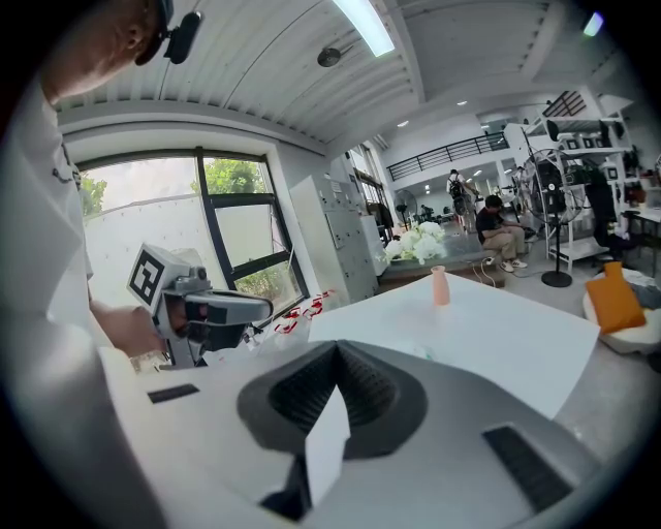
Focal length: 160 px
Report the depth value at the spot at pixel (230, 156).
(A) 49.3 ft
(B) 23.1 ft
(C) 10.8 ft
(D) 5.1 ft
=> (D) 5.1 ft
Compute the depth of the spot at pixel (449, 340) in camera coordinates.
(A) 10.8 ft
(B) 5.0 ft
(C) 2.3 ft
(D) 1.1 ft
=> (D) 1.1 ft
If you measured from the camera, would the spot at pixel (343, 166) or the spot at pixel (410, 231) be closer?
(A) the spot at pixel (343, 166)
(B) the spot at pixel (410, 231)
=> (B) the spot at pixel (410, 231)
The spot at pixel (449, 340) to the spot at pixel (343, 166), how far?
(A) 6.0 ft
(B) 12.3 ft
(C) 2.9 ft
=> (B) 12.3 ft
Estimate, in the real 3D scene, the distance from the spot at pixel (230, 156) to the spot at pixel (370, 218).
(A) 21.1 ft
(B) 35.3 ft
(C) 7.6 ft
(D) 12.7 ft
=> (C) 7.6 ft
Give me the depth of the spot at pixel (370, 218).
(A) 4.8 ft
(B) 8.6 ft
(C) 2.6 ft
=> (B) 8.6 ft
